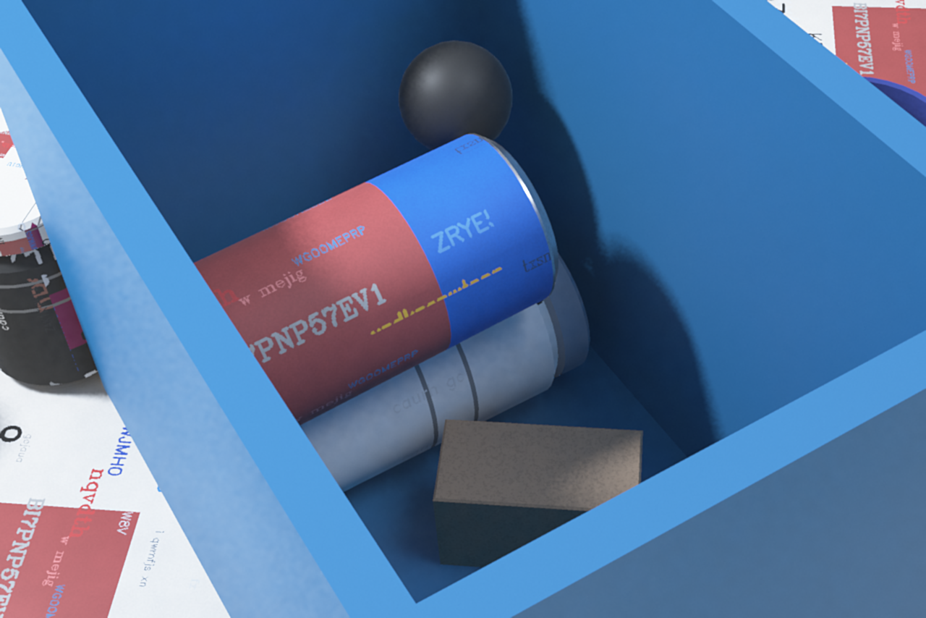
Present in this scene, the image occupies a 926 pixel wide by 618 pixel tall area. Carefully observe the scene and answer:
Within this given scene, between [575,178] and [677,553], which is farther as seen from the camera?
[575,178]

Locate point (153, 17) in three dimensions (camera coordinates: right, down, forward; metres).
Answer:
(-0.108, -0.101, 0.513)

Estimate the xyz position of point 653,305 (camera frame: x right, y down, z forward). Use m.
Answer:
(0.072, -0.002, 0.562)

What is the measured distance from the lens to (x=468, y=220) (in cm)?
50.0

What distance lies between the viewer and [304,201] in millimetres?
609

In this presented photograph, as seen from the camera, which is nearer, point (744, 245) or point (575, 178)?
point (744, 245)

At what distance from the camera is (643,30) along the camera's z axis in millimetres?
481

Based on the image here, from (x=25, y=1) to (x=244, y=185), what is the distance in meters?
0.128

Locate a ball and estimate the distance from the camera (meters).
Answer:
[454, 94], 0.536 meters

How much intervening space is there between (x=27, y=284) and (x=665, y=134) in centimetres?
26.1

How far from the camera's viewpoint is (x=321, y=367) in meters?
0.487

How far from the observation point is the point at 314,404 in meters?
0.496

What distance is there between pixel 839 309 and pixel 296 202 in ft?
0.809

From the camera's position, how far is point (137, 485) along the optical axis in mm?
602

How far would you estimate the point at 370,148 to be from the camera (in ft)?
1.998

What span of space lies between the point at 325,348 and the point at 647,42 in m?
0.145

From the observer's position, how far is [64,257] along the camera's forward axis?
543 millimetres

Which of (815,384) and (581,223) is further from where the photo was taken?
(581,223)
